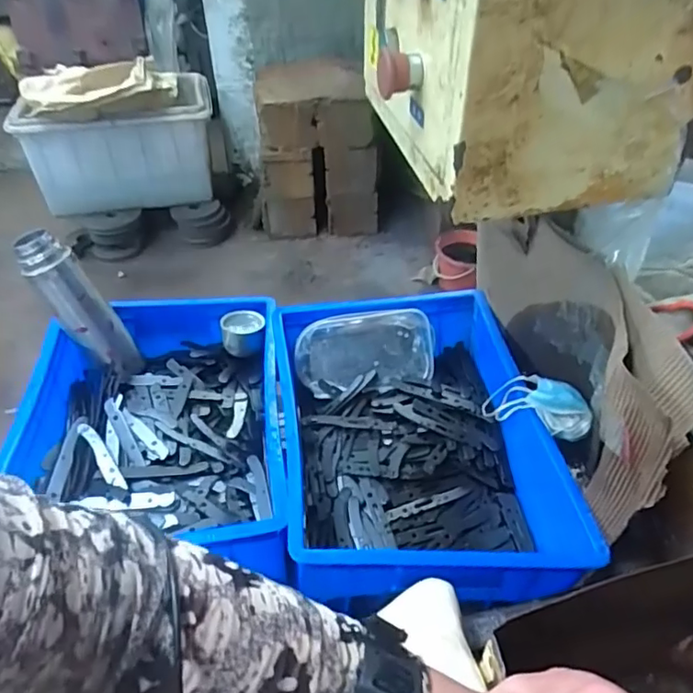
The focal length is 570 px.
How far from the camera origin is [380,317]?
0.798 meters

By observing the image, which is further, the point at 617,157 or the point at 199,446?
the point at 199,446

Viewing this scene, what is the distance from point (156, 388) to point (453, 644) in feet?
1.656

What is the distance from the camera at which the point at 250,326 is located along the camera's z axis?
0.834m

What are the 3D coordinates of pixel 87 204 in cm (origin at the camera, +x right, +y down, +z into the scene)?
(-91.4, -50.2, 200.5)

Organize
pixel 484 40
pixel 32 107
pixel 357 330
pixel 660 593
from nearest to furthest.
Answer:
pixel 484 40, pixel 660 593, pixel 357 330, pixel 32 107

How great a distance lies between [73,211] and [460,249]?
4.731 ft

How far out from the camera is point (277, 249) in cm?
223.6

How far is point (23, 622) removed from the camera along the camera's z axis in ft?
0.684

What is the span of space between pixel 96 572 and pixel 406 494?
496 mm

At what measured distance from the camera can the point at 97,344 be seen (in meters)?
0.748

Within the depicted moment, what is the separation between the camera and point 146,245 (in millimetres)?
2215

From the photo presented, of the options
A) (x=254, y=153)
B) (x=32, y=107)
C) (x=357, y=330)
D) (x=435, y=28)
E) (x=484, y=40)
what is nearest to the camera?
(x=484, y=40)

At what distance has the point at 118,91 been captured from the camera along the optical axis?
1715 mm

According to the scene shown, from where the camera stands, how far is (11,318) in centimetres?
200.7

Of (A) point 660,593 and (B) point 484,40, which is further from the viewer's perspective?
(A) point 660,593

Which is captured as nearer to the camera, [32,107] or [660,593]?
[660,593]

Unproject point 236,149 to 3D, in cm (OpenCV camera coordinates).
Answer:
(-46.8, -83.9, 241.5)

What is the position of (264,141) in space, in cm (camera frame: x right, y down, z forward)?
(-29.9, -74.8, 206.4)

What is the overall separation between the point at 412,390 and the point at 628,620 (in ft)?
1.219

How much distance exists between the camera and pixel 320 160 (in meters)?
2.135

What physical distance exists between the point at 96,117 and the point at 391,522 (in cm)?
165.4

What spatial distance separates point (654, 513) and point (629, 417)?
0.112 meters
